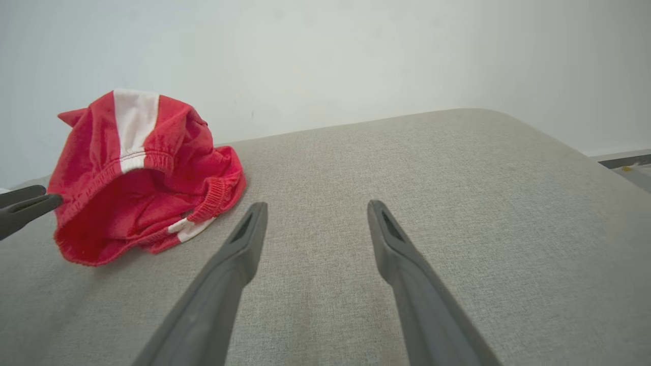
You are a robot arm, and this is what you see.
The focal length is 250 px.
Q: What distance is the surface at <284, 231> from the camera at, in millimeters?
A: 242
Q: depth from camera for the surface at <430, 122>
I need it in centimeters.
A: 42.2
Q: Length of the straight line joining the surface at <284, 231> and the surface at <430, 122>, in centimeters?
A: 32.7
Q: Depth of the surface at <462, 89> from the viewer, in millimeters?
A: 617
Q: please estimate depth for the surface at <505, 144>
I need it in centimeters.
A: 33.0
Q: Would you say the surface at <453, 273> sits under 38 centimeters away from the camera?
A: Yes.
